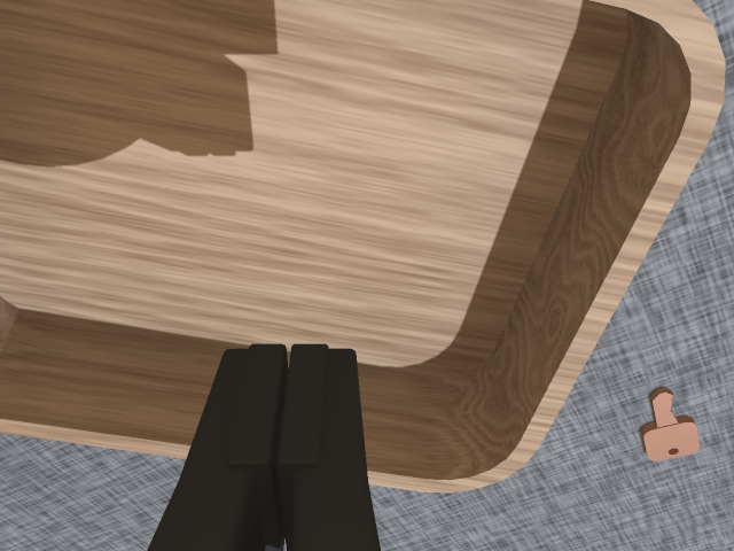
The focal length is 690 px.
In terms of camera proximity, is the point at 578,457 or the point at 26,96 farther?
the point at 578,457

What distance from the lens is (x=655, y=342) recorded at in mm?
247

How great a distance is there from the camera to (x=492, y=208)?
21.1 cm

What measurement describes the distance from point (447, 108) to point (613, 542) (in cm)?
23.3

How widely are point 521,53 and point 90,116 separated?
4.71 inches

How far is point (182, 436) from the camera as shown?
8.35 inches

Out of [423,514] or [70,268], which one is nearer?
[70,268]

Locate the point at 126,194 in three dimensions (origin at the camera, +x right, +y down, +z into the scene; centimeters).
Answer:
(-7.3, -2.4, 21.0)

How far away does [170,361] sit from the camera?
0.23 metres

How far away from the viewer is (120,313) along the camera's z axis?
0.780 ft

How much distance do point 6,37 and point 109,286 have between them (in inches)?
3.26

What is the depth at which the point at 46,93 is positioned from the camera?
191 millimetres

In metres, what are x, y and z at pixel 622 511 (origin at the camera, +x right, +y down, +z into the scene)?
(0.113, 0.104, 0.308)

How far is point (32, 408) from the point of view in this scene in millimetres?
209

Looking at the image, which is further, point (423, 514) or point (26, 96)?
point (423, 514)

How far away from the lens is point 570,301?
0.19 meters

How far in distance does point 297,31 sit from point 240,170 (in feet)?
0.15
